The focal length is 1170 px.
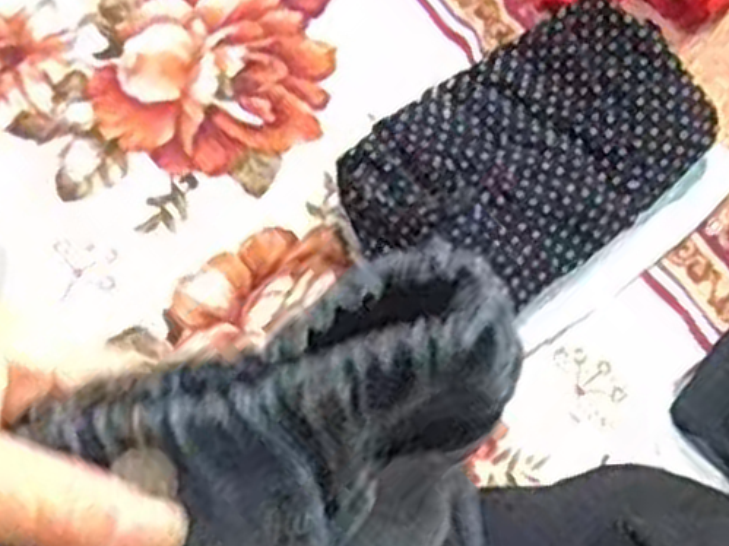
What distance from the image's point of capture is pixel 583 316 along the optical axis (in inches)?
31.40

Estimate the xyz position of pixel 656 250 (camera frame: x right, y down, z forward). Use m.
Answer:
(0.205, -0.016, 0.811)

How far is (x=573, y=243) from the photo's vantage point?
2.438ft

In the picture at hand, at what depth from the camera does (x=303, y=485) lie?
304 mm

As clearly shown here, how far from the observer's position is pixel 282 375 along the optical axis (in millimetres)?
296

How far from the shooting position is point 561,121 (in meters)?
0.763

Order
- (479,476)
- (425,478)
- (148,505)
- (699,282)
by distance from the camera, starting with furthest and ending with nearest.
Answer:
1. (699,282)
2. (479,476)
3. (425,478)
4. (148,505)

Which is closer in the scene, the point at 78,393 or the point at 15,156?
the point at 78,393

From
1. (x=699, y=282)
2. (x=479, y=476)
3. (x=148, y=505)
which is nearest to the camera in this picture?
(x=148, y=505)

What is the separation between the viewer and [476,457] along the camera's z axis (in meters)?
0.739

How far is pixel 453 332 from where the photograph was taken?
311 millimetres

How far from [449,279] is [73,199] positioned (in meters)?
0.534

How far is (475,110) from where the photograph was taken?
76.1 centimetres

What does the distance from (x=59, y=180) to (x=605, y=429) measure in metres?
0.401

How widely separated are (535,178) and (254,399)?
0.481m

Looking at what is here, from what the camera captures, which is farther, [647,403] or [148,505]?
[647,403]

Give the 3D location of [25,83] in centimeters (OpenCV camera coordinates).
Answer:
(-24.0, -13.5, 85.2)

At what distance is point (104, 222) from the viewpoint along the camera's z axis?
31.59 inches

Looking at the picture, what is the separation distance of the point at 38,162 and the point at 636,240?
41.4 cm

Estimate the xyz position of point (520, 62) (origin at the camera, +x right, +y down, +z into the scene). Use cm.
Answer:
(10.5, -14.2, 78.1)

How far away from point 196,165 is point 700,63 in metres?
0.390

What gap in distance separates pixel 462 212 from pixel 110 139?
0.867 ft

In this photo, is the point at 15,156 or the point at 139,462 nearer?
the point at 139,462
